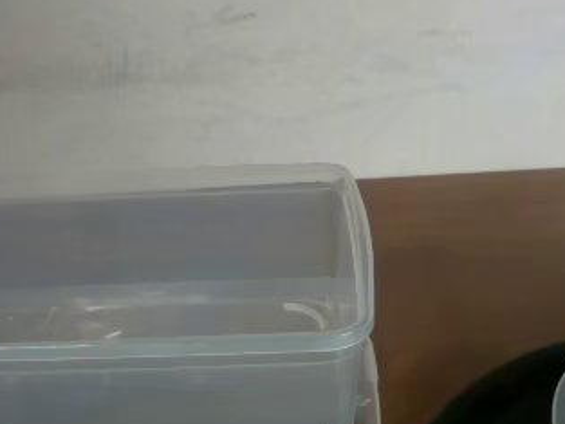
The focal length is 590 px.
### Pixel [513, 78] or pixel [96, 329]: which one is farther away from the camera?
Pixel [513, 78].

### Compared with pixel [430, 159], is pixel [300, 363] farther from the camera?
Nope.

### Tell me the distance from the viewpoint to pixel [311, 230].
About 41.1 cm.

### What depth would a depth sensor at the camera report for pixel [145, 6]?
About 56.0 cm.

